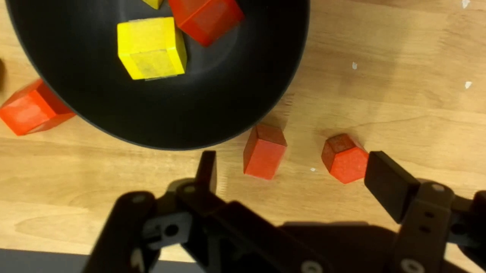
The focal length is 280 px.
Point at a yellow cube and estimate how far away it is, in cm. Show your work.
Position in the image: (152, 56)
Opposite edges: (148, 19), (155, 77)
Apparent size = √((155 − 148)² + (77 − 19)²) = 58 px
Physical size ≈ 4.0 cm
Distance from the camera = focal length × physical size / apparent size = 280 × 4.0 / 58 = 19.3 cm
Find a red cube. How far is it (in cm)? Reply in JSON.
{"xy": [206, 17], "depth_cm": 19.3}
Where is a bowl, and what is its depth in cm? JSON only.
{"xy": [183, 112], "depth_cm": 21.6}
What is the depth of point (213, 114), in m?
0.209
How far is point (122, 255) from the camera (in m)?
0.079
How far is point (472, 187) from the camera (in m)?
0.296
